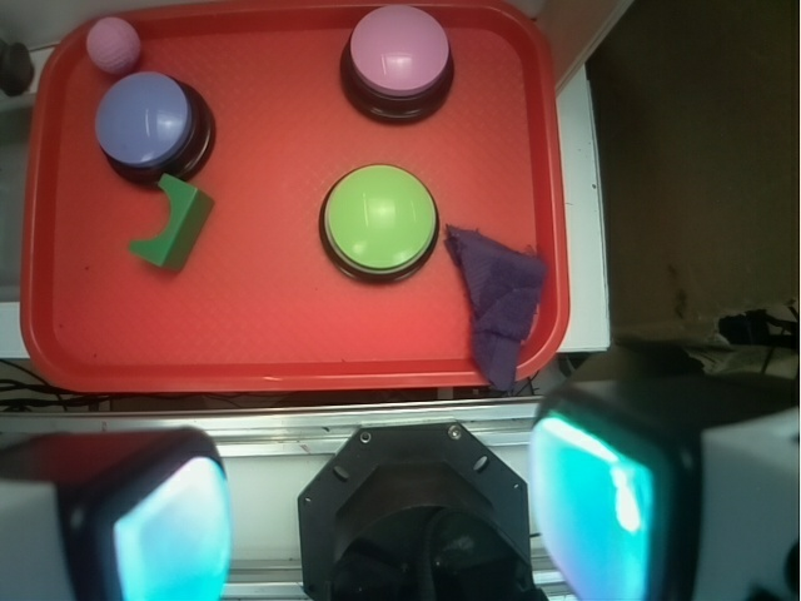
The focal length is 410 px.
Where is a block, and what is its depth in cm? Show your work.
Pixel: (170, 223)
Endpoints: (152, 263), (190, 184)
Size in the image = √((190 − 152)² + (263 − 184)²) = 88 px
Actual size ≈ 5.9 cm
Distance = focal length × actual size ÷ size in the image = 410 × 5.9 ÷ 88 = 27.5 cm
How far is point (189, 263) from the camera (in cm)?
30.0
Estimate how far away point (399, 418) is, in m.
0.285
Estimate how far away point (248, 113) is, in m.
0.309
